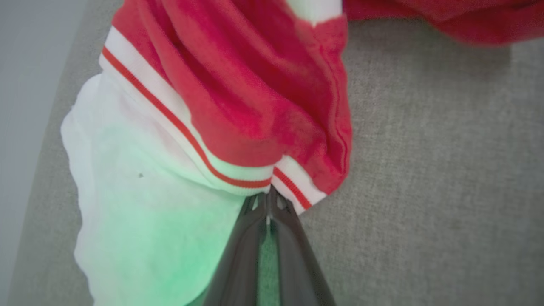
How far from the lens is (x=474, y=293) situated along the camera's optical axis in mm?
77

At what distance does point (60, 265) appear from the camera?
0.146 metres

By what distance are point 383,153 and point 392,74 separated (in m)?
0.038

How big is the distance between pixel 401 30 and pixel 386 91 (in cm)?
3.1

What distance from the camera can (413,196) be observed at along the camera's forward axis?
88 mm

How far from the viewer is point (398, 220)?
8.8cm

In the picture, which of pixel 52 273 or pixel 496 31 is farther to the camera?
pixel 52 273

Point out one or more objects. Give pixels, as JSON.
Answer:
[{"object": "garment", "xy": [237, 106]}]

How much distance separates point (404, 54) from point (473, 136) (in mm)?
47

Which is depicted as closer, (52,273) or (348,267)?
(348,267)

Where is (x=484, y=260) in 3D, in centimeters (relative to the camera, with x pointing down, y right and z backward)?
(4.6, 8.6, -7.8)

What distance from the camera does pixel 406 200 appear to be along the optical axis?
3.47 inches

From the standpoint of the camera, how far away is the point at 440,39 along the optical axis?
0.092 meters

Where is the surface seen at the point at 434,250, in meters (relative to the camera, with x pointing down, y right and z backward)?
(0.043, 0.068, -0.083)

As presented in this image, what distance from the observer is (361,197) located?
9.3 cm

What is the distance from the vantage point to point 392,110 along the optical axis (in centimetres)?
9.4
